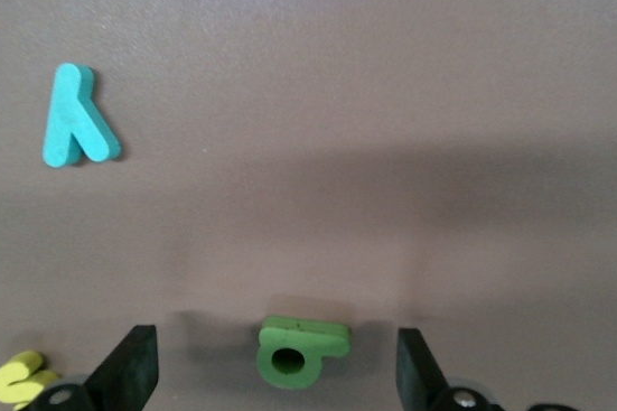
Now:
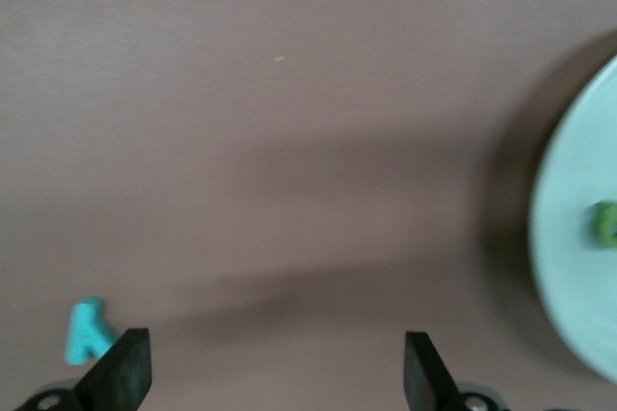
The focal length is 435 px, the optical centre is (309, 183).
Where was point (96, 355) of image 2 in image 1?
[86, 161]
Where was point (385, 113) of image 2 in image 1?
out of view
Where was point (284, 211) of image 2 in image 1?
out of view
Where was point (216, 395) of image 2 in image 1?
[257, 244]
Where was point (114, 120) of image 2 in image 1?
out of view
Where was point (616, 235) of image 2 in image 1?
out of view
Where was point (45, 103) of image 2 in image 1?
out of view
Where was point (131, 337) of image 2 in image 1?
on the gripper
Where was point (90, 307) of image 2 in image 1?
[77, 72]
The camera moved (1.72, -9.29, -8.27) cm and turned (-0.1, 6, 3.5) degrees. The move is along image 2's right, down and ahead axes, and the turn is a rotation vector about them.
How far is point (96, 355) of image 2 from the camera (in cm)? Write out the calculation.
In image 1: (86, 161)
Lens distortion: small
With the camera's turn undone = (86, 161) rotated by (0.1, -6, -3.5) degrees = (24, 175)
Shift in y = 175 − 355 = -180 px
Pixels from centre = 175 − 183 = -8 px
Depth = (focal length × move down − pixels from centre × move ahead) / shift = (435 × (-9.29) − (-8) × (-8.27)) / (-180) = (-4041.15 − 66.16) / (-180) = -4107.31 / (-180) = 22.8 cm
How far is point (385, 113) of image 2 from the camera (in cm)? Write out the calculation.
In image 1: out of view, so can't triangulate
Depth by eye ≈ 21.1 cm
